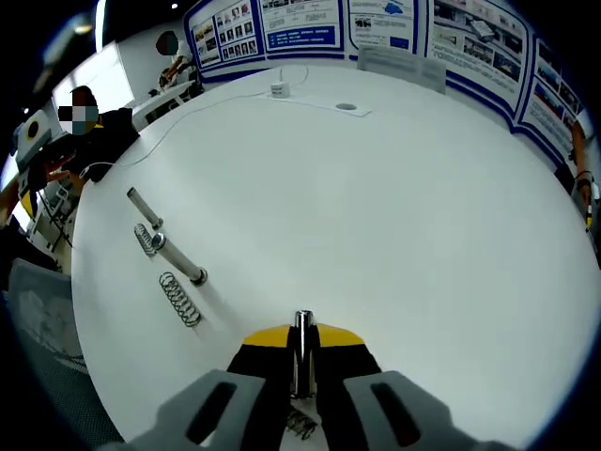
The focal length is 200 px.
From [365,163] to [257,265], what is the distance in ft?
0.536

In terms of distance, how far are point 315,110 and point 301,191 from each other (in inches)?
8.97

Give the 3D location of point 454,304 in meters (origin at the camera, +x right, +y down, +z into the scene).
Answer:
(0.118, 0.057, 0.115)

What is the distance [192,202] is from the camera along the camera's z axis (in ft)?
0.656

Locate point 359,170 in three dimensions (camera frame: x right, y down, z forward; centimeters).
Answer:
(6.1, -6.8, 20.6)

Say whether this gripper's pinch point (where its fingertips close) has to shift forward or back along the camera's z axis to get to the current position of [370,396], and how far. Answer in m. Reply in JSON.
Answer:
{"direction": "back", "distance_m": 0.081}

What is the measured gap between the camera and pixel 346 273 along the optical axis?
141mm

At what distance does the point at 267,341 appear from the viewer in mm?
80

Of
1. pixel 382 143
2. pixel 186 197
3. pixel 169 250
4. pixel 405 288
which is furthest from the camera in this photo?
pixel 382 143

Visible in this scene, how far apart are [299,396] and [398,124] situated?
38.2cm

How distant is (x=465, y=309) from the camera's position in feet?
0.362

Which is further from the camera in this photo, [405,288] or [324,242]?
[324,242]

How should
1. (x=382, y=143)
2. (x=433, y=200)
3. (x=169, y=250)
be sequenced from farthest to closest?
(x=382, y=143) > (x=433, y=200) > (x=169, y=250)

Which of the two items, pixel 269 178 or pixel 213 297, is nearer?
pixel 213 297

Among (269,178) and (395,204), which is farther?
(269,178)

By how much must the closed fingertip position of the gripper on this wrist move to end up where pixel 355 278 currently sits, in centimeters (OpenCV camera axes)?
(3.3, -2.8, 1.2)

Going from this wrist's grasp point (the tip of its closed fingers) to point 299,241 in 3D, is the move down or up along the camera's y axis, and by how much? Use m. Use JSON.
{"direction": "up", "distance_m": 0.055}

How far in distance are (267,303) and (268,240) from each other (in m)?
0.053

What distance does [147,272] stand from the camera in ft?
0.495

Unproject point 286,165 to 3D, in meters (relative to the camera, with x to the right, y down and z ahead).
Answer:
(-0.020, -0.077, 0.220)

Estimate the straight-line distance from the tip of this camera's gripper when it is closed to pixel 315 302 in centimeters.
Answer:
1.5

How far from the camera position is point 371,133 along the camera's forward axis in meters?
0.258

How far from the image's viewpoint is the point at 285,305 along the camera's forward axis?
131mm

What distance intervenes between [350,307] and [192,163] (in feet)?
0.926

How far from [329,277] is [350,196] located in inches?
3.32

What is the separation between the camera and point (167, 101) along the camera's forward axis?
1327 mm

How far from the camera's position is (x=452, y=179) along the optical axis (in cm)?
19.4
